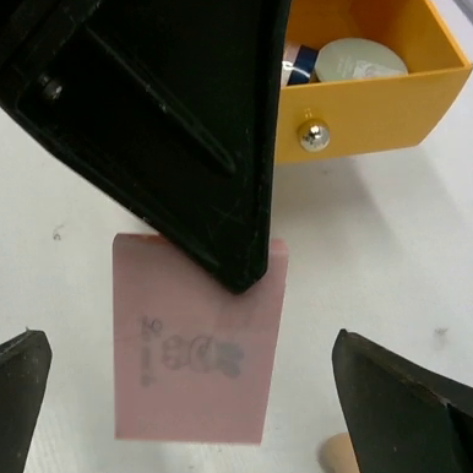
Turning the picture 90 degrees clockwise into portrait, which half would hold the open orange drawer seen at x=376, y=103, the bottom or top?
Answer: Bottom
Tapping the pale green disc seen at x=360, y=61 on its right edge sends it which way, toward the centre or away from the centre of the image?
Answer: Toward the centre
